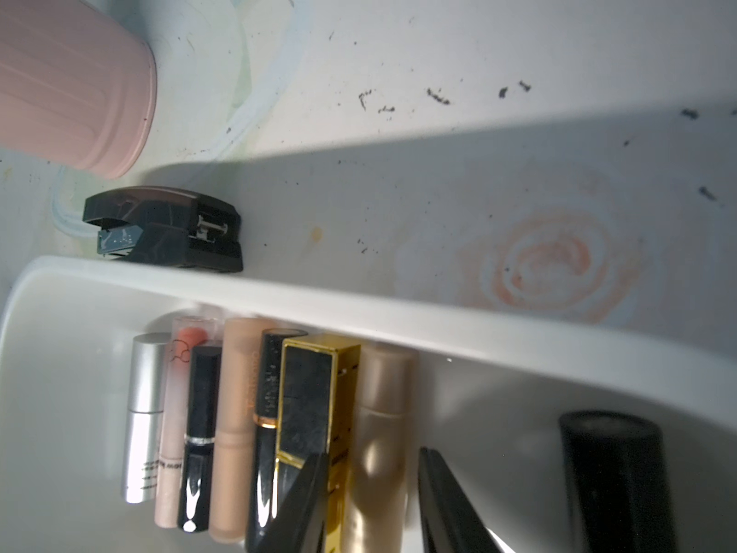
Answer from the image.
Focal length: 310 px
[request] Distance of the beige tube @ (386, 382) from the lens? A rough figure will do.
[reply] 0.09 m
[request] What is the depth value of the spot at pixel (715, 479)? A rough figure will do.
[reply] 0.07 m
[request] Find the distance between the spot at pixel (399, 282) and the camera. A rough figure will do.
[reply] 0.12 m
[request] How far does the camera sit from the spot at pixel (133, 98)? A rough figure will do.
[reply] 0.19 m
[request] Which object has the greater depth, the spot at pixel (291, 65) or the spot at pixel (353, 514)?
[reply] the spot at pixel (291, 65)
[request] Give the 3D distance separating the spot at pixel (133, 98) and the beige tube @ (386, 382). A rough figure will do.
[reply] 0.22 m
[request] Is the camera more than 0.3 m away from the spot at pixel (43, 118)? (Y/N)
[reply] N
